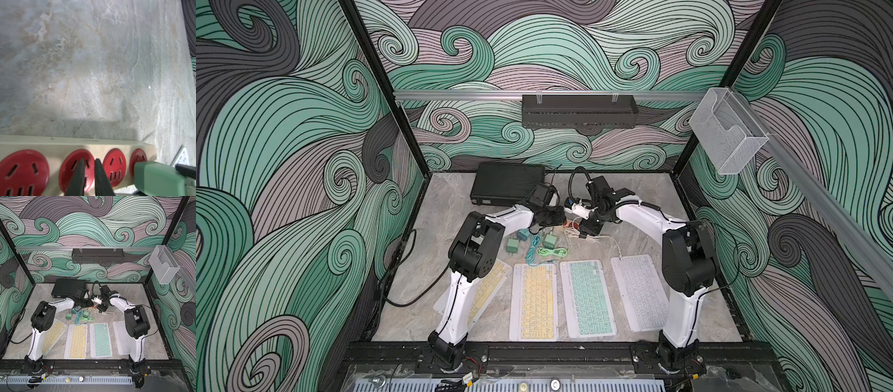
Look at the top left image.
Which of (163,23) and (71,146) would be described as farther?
(163,23)

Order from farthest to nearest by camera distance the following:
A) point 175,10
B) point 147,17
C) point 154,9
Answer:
point 175,10, point 154,9, point 147,17

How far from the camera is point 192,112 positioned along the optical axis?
396mm

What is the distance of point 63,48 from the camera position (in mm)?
134

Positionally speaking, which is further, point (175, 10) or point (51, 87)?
point (175, 10)

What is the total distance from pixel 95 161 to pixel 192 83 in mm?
475

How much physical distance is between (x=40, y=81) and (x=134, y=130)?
0.170 m

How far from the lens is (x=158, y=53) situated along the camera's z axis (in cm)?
28.5

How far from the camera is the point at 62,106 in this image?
0.412 feet

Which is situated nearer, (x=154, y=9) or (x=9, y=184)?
(x=9, y=184)

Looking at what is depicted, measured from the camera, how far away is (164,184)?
112 mm

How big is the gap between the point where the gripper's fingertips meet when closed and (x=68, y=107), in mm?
62

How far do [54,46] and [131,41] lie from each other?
0.155m

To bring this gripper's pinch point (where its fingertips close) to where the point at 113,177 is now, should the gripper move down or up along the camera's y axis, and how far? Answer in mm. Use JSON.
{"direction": "down", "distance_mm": 29}

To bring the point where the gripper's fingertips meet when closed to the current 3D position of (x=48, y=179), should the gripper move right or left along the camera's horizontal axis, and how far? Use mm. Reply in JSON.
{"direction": "left", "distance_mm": 30}

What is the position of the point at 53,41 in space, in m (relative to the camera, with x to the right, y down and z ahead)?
(-0.053, -0.062, 0.127)

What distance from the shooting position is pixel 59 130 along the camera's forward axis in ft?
0.399

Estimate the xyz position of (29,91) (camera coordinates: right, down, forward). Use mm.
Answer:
(-70, -6, 106)

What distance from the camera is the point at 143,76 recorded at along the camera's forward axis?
0.775ft

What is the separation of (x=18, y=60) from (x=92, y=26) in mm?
114

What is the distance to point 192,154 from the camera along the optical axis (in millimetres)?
357

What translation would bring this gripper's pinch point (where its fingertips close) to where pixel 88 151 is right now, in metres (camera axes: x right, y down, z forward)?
(-0.002, -0.004, 0.011)

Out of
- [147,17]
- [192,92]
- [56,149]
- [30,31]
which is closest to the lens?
[56,149]

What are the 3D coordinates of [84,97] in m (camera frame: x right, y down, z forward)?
(-0.019, -0.001, 0.146)

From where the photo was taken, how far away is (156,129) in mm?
248

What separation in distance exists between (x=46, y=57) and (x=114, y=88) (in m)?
0.107

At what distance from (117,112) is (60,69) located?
108 mm
